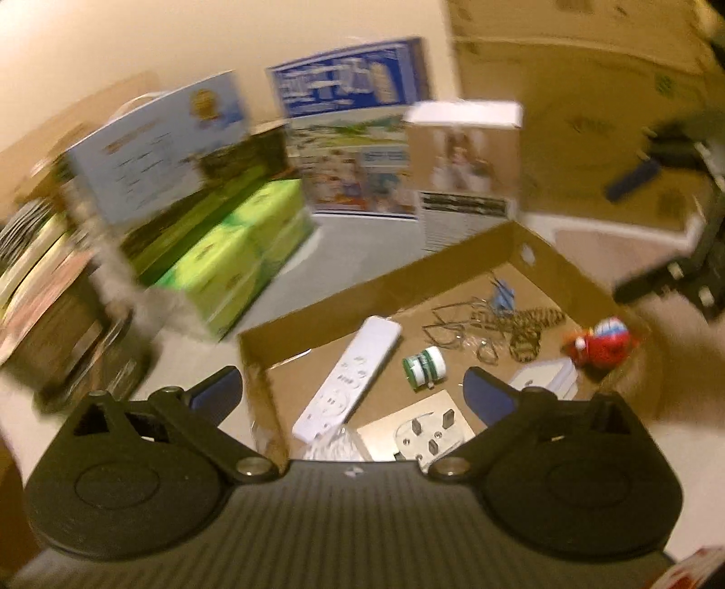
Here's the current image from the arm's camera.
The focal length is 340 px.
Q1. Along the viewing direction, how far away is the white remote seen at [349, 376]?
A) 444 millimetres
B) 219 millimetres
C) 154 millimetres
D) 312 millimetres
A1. D)

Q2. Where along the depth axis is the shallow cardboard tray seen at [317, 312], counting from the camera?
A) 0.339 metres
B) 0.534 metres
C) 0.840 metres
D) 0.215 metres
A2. A)

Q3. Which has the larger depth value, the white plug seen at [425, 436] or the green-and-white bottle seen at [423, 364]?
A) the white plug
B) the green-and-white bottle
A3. B)

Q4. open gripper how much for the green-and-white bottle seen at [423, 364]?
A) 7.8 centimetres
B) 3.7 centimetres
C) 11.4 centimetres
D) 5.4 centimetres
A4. B)

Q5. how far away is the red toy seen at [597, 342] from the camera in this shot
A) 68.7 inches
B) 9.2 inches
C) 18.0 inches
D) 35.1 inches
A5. B)

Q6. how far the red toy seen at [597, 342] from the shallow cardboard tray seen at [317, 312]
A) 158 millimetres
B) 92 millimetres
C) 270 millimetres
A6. C)

